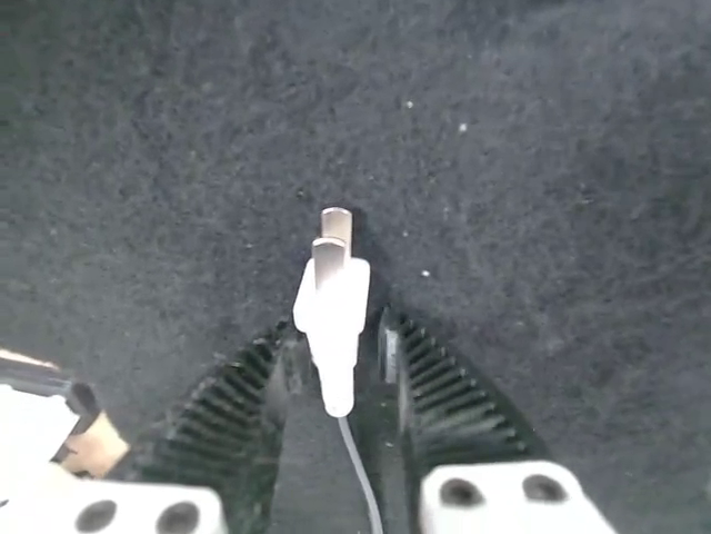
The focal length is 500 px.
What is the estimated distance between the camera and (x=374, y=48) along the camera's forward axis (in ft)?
0.32

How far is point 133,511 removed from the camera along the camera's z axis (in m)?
0.07

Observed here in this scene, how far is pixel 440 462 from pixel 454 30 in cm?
7.7

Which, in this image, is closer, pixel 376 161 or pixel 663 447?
pixel 376 161

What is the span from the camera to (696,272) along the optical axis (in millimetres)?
116

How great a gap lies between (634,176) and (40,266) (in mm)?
139

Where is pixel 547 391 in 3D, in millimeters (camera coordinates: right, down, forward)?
(53, 35, 135)

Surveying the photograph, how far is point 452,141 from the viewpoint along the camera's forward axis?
0.10 metres

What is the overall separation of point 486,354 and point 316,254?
5.3cm

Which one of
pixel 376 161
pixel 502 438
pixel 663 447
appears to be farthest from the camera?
pixel 663 447

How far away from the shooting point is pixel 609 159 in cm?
10.5

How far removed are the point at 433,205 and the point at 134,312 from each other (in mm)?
80

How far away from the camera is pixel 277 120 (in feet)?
0.34

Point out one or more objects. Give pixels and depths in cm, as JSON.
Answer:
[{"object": "white plug", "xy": [330, 300], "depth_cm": 11.4}]

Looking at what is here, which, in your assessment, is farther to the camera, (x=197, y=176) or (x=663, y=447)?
(x=663, y=447)

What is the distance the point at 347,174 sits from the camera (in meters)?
0.11

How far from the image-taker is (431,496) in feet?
0.24

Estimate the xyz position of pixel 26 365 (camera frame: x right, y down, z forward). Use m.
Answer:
(-0.090, 0.029, 0.140)
